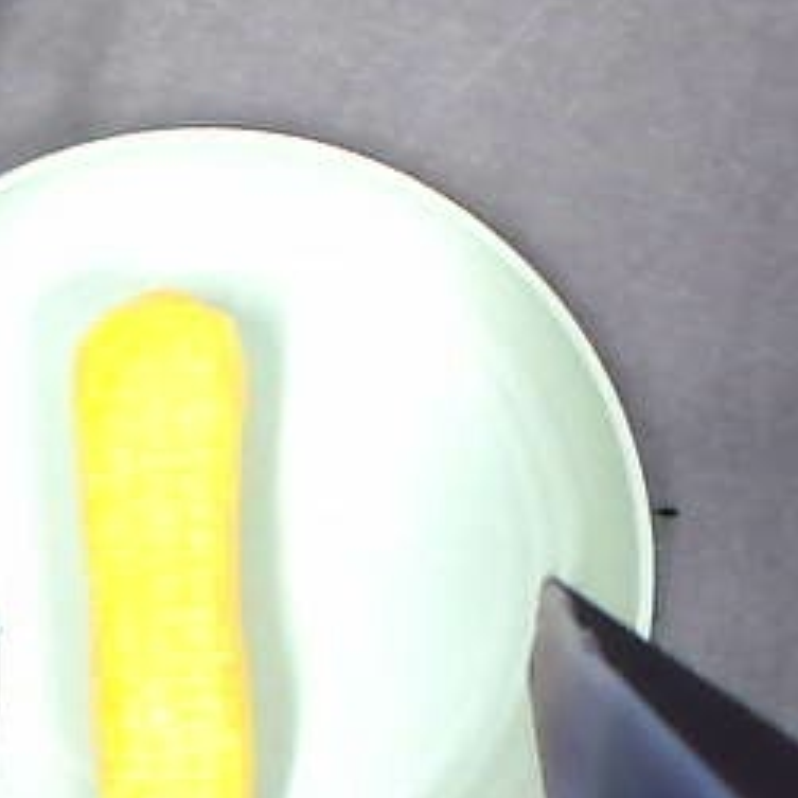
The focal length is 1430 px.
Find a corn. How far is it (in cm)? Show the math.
Location: (170, 602)
Endpoints: (90, 611), (243, 609)
Apparent size = sqrt((243 - 90)^2 + (611 - 609)^2) = 153 px
True size: about 3.2 cm
Distance = focal length * true size / apparent size = 1430 * 3.2 / 153 = 29.9 cm
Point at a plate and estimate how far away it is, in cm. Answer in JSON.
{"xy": [497, 383], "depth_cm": 34.5}
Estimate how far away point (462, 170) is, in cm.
37.5
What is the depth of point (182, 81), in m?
0.38
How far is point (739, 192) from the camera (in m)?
0.37
